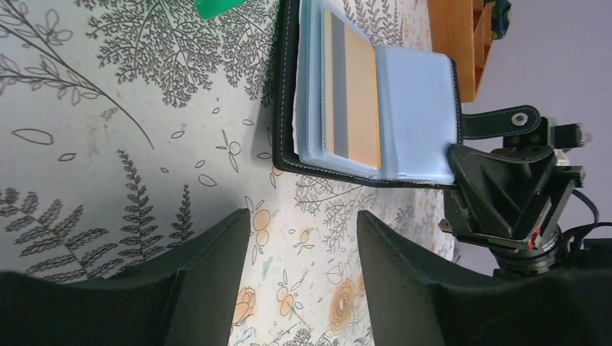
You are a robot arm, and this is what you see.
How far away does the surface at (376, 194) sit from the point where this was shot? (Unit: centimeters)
28.6 centimetres
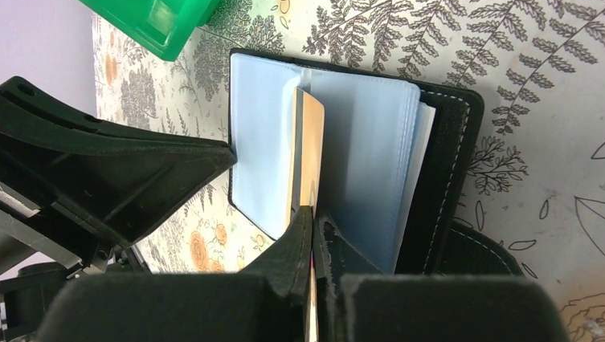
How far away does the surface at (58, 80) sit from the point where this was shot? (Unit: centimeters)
61.5 centimetres
